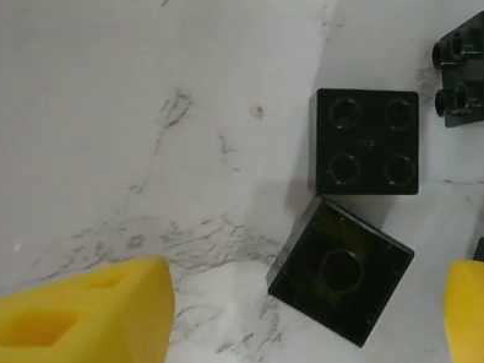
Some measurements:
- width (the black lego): 3.3 centimetres
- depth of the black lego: 13.8 centimetres
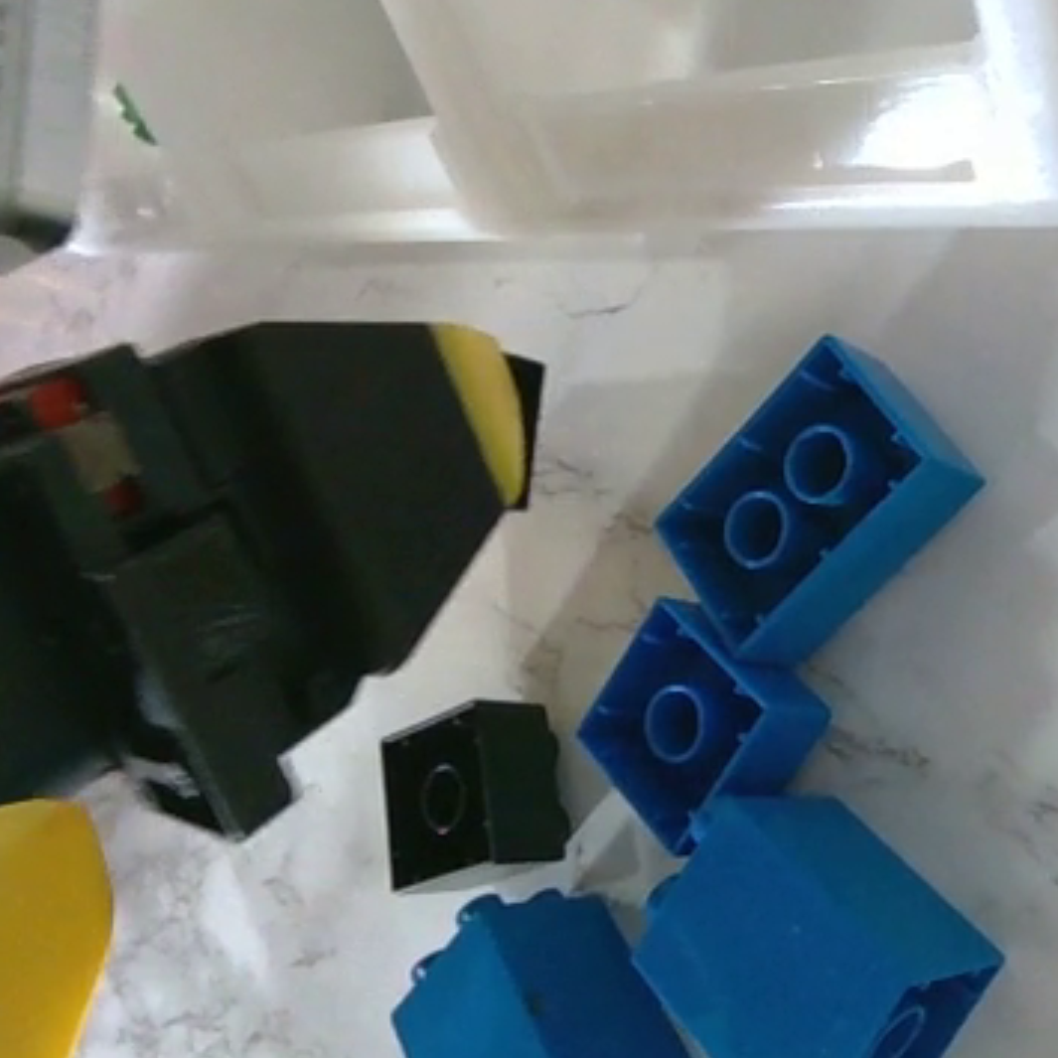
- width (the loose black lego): 3.6 centimetres
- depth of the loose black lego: 22.8 centimetres
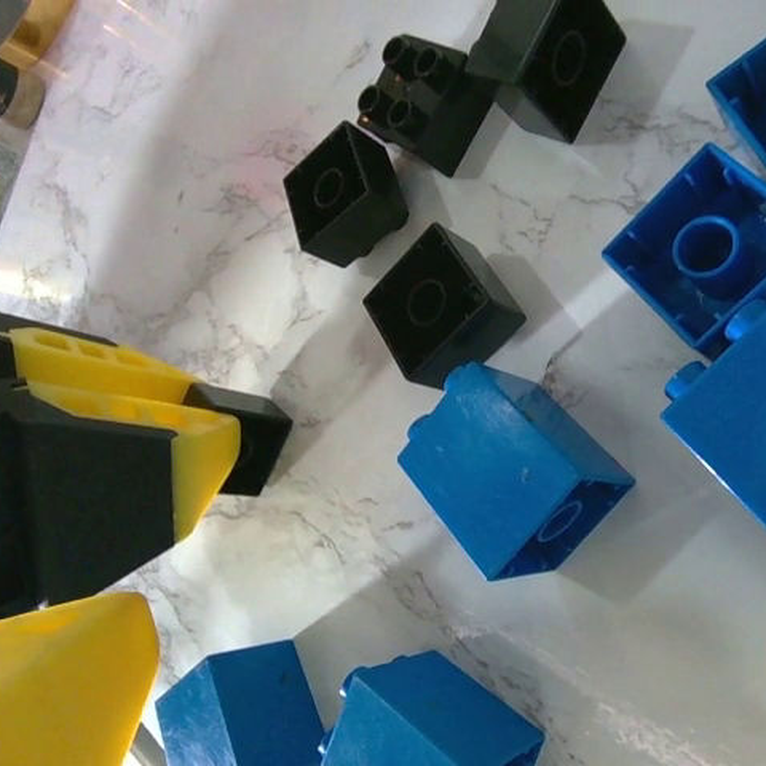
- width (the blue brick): 4.8 centimetres
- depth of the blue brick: 13.3 centimetres
